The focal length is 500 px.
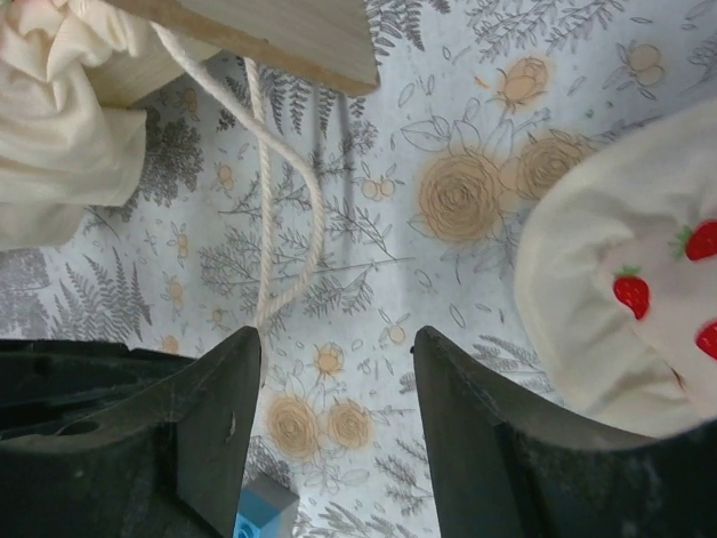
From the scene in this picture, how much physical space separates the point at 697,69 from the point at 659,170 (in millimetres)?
51

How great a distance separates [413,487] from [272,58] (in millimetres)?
220

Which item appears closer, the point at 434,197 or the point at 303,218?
the point at 434,197

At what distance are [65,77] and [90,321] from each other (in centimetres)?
27.8

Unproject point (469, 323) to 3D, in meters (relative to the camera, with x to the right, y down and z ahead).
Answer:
(0.053, 0.026, 0.239)

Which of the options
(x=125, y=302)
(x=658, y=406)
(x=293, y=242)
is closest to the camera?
(x=658, y=406)

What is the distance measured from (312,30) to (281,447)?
23.7 cm

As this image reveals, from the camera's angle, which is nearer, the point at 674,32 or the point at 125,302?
the point at 674,32

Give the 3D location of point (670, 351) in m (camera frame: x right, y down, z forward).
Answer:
(0.104, 0.027, 0.167)

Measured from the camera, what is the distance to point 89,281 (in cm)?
39.9

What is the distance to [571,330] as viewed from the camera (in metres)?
0.20

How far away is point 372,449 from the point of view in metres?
0.27

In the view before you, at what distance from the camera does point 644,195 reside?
17.4cm

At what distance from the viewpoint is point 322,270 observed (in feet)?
0.92

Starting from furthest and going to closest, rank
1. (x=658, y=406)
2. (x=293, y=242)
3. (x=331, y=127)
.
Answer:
1. (x=293, y=242)
2. (x=331, y=127)
3. (x=658, y=406)

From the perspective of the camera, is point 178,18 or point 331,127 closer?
point 178,18

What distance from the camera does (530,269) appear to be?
0.19 m

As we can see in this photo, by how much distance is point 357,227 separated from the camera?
0.871 ft

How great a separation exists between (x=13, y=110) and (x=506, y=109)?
0.658 ft

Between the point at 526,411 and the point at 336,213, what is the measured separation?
20.1 centimetres

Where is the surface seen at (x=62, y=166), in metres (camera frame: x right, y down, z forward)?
(-0.136, -0.047, 0.220)

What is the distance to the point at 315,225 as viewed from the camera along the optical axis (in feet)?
0.91

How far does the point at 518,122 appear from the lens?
0.719ft
